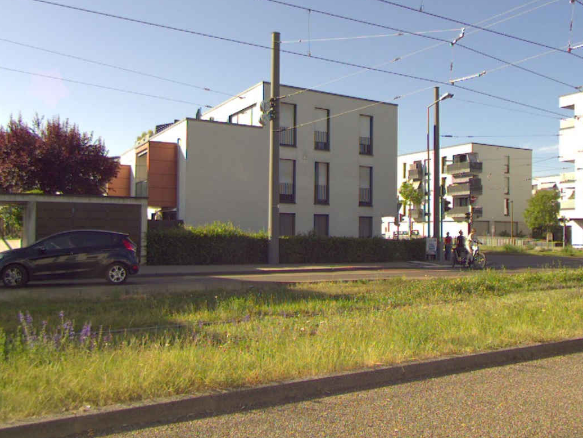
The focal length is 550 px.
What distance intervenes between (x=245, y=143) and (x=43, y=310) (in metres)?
20.2

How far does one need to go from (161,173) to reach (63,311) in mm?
18894

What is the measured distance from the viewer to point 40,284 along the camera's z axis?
13.5 metres

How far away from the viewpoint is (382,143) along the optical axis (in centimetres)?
3363

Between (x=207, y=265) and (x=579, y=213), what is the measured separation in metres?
54.3

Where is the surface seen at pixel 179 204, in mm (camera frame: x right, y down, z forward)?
(-5573, -703, 27219)

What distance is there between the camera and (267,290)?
12562 mm

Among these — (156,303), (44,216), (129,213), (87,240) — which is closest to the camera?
(156,303)

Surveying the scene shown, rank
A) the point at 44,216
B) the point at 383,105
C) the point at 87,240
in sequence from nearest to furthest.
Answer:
the point at 87,240
the point at 44,216
the point at 383,105

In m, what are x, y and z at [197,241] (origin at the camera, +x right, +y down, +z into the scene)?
(-3.94, 0.88, 22.94)

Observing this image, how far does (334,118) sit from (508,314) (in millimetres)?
24382

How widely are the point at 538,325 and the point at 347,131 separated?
25.6 metres

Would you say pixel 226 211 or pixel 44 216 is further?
pixel 226 211

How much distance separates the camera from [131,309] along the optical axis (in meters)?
9.62

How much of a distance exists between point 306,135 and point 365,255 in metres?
7.36

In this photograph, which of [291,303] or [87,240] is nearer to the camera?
[291,303]

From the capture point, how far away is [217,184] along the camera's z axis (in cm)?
2770

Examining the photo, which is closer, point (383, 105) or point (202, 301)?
point (202, 301)

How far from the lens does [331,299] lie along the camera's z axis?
1086 centimetres

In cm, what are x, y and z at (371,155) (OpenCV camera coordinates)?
(475, -368, 3320)

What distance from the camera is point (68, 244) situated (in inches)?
568

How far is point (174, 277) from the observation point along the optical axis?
15947 mm

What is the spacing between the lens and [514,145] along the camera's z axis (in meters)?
79.7
